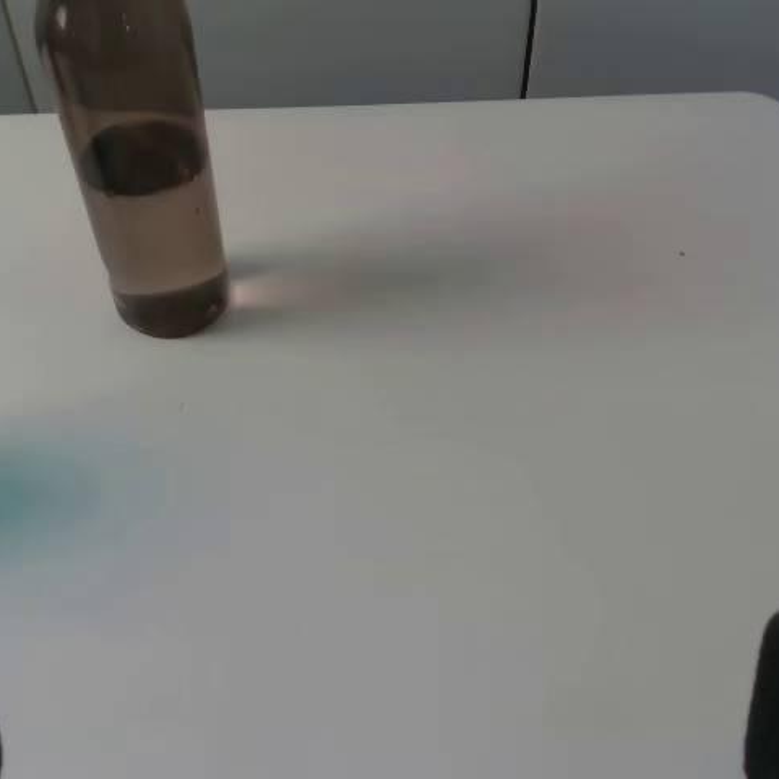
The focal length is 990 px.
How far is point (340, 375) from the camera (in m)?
0.49
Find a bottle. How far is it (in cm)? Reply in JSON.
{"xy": [119, 57], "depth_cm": 39.0}
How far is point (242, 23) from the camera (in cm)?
72.1
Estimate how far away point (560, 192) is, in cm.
58.6
